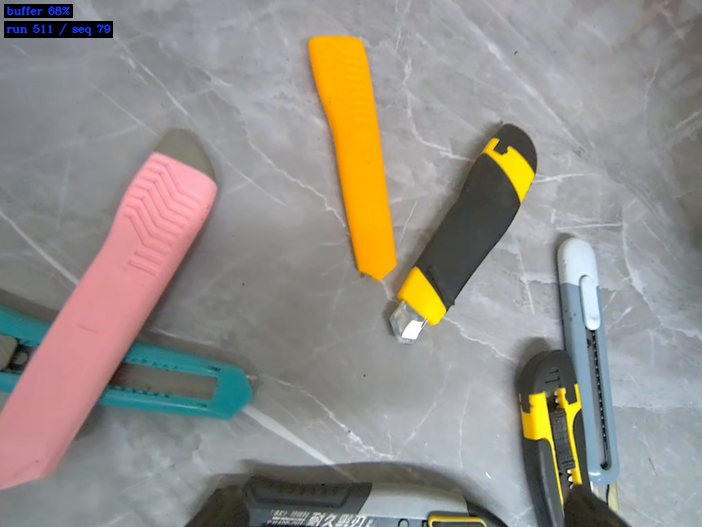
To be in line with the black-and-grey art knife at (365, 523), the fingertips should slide 19 mm left.
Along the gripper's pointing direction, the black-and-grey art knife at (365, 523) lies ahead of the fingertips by 50 mm.
